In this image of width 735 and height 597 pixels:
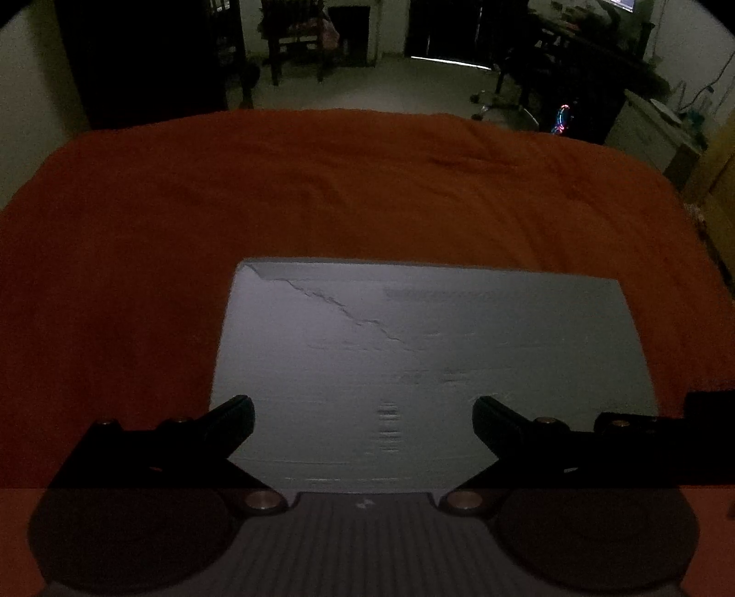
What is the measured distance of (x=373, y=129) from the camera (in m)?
0.600

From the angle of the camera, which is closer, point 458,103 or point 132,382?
point 132,382

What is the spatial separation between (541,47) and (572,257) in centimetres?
147.0

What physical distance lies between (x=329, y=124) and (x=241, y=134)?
18.0cm

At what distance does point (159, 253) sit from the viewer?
1.421ft

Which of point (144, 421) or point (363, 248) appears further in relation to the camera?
point (363, 248)

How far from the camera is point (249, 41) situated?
1.853m

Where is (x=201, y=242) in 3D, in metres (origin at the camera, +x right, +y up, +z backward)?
(-0.224, 0.105, -0.441)

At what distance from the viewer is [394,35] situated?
2096 mm

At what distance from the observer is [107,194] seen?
1.702 feet

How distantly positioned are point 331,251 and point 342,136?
0.972 feet

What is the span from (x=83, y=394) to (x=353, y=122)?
65.8 centimetres

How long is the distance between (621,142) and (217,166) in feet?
4.327

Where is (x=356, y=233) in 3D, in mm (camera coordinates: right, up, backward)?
(-5, 112, -456)

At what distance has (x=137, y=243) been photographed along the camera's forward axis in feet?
1.459

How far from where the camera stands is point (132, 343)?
35.9 centimetres

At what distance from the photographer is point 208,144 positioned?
0.585m

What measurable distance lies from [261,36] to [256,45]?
10.03 inches

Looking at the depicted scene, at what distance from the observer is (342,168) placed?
534mm

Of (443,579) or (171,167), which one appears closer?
(443,579)

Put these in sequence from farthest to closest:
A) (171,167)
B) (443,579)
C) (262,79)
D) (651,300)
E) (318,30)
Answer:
(262,79) > (318,30) > (171,167) > (651,300) > (443,579)

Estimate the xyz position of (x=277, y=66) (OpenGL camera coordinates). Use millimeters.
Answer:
(-592, 1801, -1936)

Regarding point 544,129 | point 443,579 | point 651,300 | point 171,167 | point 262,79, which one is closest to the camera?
point 443,579
